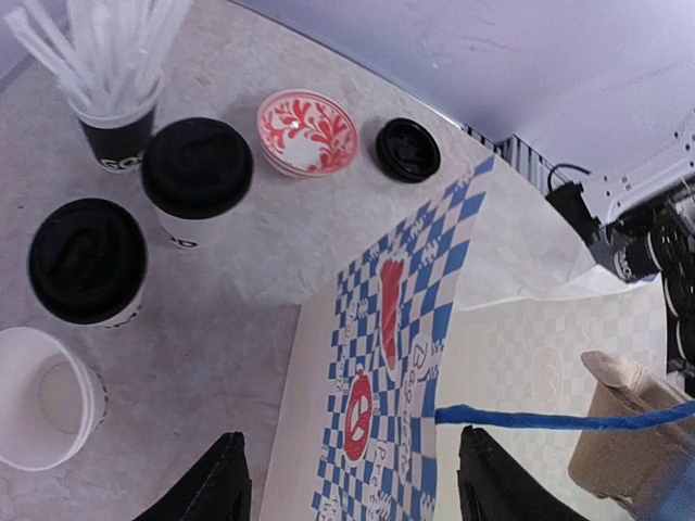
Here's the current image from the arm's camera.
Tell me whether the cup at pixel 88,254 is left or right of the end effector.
left
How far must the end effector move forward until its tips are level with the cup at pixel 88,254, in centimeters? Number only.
12.9
